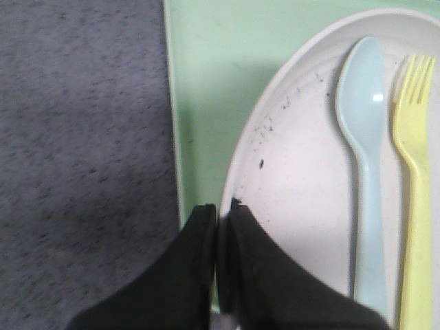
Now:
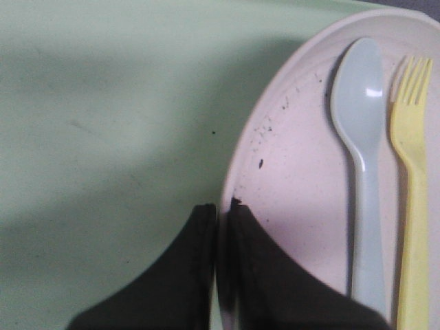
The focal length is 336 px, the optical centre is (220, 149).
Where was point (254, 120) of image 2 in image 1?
moved
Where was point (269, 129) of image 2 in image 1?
moved
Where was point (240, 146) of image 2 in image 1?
moved
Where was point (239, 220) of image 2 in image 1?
on the gripper
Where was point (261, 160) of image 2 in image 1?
moved
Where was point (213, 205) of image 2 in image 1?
on the gripper
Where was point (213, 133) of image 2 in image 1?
hidden
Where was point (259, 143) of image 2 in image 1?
moved
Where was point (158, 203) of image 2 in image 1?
hidden
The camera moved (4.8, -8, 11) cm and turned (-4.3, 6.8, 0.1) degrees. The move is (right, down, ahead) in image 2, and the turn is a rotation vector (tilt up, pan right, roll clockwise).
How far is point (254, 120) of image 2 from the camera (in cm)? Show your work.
In image 1: it moved, so can't triangulate
Depth: about 13.5 cm
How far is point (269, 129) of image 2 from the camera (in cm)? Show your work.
In image 1: it moved, so can't triangulate
Depth: about 15.2 cm
